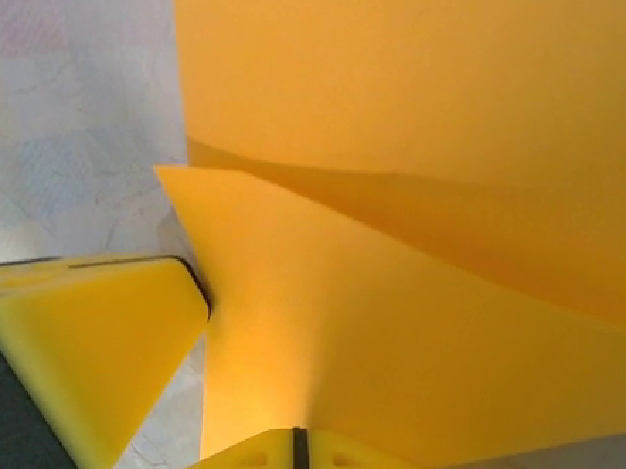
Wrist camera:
3D dist the spot at pixel column 313, row 241 to the spot at pixel column 258, row 319 (centimeters):
2.4
d(the spot at pixel column 289, row 112, the spot at pixel column 575, row 129) (centimeters):
4.1
sensor-to-spot at pixel column 258, row 319 distance (centimeters):
10.3
the spot at pixel column 289, row 112 camera distance (centimeters):
8.5
